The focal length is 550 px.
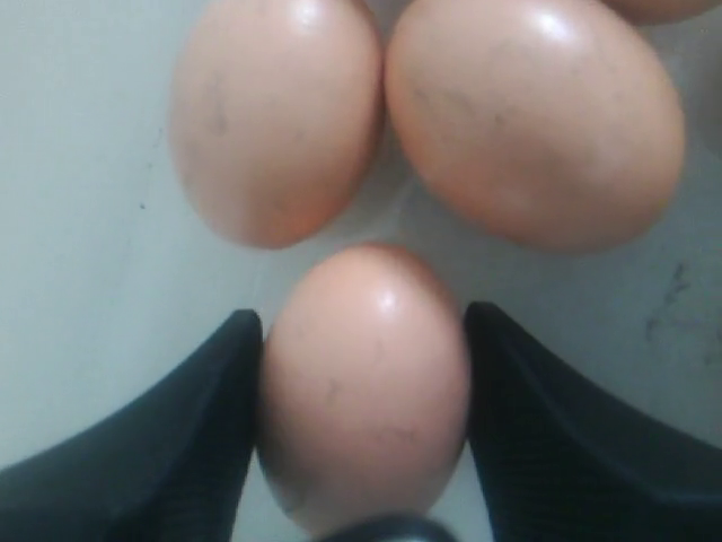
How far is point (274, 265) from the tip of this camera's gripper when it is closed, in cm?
4.1

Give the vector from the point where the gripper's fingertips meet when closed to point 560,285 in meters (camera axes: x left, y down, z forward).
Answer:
(-0.042, -0.023, 0.002)

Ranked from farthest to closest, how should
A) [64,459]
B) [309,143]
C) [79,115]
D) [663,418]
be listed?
[79,115] > [663,418] > [309,143] > [64,459]

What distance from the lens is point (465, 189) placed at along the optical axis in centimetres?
9.1

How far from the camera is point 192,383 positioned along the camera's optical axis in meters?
0.09

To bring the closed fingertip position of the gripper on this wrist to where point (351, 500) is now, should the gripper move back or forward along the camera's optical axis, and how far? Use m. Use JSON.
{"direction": "back", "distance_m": 0.026}

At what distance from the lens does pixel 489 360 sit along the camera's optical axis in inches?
4.03

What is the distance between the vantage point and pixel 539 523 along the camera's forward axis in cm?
7.4

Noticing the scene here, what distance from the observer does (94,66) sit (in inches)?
5.98

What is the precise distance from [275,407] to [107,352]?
7.9 centimetres

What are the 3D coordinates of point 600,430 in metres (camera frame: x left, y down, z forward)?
(-0.033, 0.025, 0.076)

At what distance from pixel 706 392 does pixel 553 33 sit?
8.2cm

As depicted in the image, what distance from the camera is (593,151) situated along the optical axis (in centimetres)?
8.1

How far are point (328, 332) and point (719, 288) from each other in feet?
0.26

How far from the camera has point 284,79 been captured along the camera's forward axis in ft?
0.29

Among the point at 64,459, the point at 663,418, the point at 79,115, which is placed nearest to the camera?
the point at 64,459

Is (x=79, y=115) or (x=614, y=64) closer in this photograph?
(x=614, y=64)

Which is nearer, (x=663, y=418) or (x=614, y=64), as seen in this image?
(x=614, y=64)

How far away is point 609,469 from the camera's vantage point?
0.214 ft

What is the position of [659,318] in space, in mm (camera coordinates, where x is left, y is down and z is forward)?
(-62, 15, 117)

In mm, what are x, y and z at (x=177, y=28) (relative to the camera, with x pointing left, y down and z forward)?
(47, -56, 144)

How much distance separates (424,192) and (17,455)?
14.4 centimetres

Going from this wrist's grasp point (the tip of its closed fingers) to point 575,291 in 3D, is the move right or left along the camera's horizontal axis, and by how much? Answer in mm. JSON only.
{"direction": "right", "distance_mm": 45}

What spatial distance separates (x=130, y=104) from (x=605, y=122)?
0.394ft

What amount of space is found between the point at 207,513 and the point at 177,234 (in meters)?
0.08

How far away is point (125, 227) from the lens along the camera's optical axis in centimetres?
15.2

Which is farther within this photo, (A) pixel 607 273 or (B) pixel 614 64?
(A) pixel 607 273
